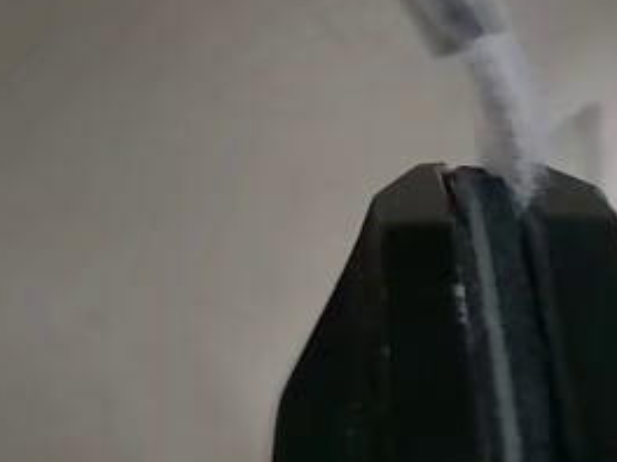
Where along the depth axis is the point at (391,341), counting from the camera?
0.066 m
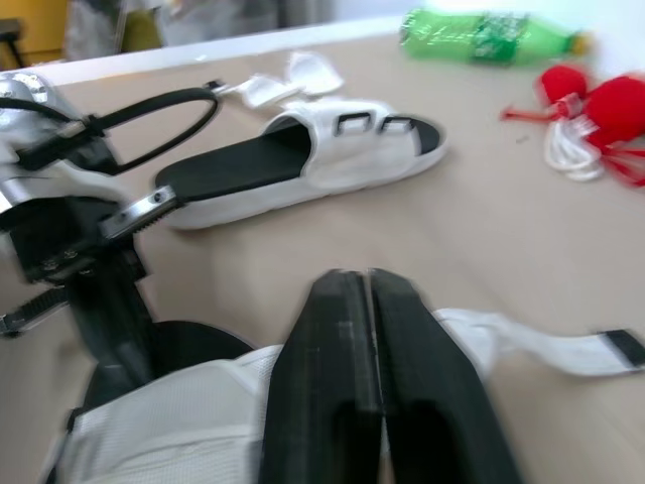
Where along the depth axis is the point at (87,448), counting from the camera?
0.140 m
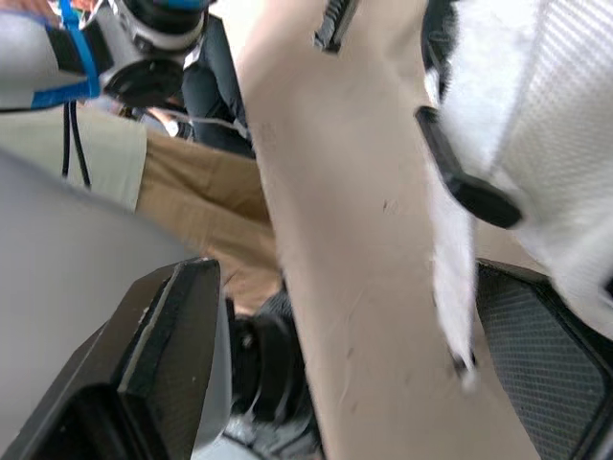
Where along the depth axis is the point at (126,81), counting from the camera?
0.272 m
